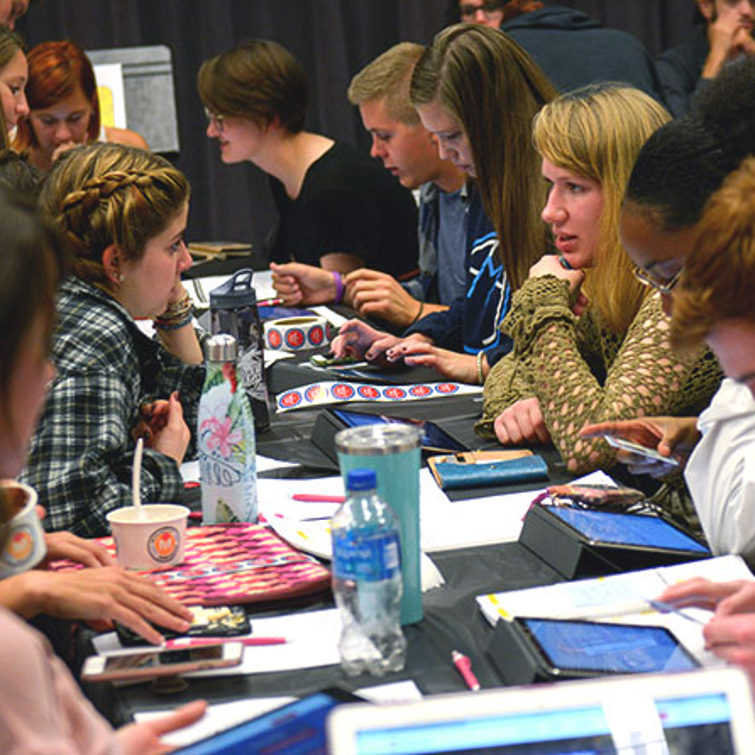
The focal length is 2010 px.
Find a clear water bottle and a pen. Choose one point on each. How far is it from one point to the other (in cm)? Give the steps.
Clear water bottle: at (368, 579), depth: about 191.6 cm
Pen: at (220, 642), depth: about 196.8 cm
Offset across the image: about 16.2 cm
Depth offset = 196.8 - 191.6 = 5.2 cm
Distance = sqrt(offset across the image^2 + depth offset^2) = sqrt(16.2^2 + 5.2^2) = 17.0 cm
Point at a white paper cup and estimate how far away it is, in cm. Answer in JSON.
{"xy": [19, 534], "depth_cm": 198.2}
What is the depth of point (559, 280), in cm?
290.0
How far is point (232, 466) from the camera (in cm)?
233.1
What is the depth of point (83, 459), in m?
2.321
